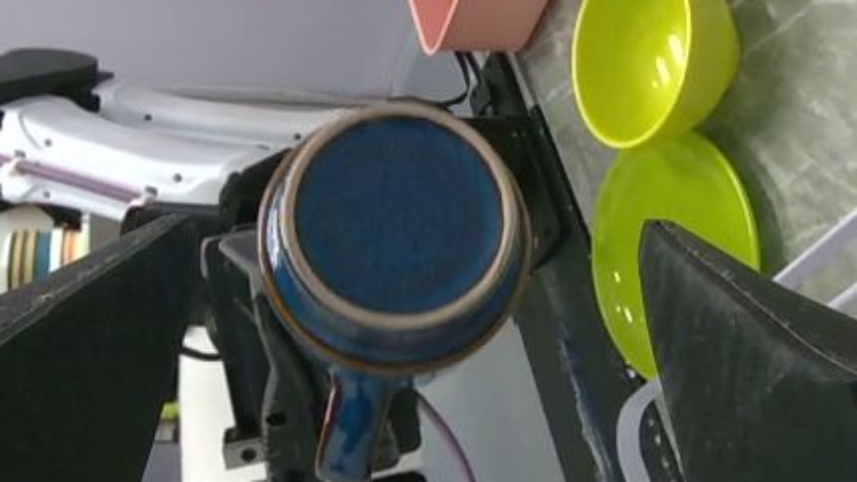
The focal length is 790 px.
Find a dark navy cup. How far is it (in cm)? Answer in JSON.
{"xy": [394, 225], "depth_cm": 16.6}
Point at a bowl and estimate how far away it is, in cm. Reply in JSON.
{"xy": [657, 41], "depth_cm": 46.9}
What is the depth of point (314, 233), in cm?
16.5
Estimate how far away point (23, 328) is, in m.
0.09
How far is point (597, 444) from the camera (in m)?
0.54
